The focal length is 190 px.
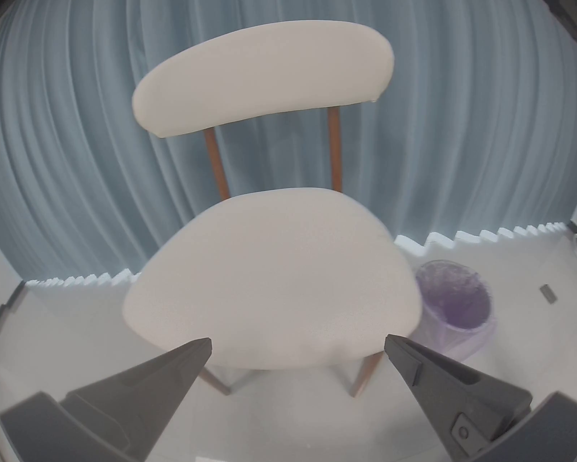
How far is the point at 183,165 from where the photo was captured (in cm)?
56.4

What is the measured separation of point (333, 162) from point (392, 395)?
68.6 centimetres

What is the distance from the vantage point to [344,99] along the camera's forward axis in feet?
1.014

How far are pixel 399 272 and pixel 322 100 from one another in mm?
345

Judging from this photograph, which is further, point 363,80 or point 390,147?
point 390,147

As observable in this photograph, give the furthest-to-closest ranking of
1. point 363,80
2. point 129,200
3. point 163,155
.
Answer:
point 129,200
point 163,155
point 363,80

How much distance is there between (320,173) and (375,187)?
25.3 centimetres

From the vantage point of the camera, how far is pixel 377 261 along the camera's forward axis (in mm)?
215

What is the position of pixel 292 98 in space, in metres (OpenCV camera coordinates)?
(0.006, -0.271, 0.341)

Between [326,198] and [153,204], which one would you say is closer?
[326,198]

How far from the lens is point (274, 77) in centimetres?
30.2

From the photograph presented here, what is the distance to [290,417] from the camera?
0.392 meters

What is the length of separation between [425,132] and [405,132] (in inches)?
5.55

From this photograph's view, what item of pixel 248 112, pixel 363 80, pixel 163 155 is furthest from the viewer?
pixel 163 155

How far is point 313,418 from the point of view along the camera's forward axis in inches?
14.93

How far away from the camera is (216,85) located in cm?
31.0

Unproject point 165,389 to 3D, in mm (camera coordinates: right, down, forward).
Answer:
(-49, 61, 50)

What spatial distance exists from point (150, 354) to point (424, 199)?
1.413 m

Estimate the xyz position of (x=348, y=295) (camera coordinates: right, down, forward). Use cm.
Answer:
(6.5, 6.9, 18.8)

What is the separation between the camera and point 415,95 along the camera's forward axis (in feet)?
1.494

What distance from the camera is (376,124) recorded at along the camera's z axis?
0.587 meters

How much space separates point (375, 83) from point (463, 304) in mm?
564

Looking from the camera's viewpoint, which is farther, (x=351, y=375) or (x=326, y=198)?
(x=351, y=375)
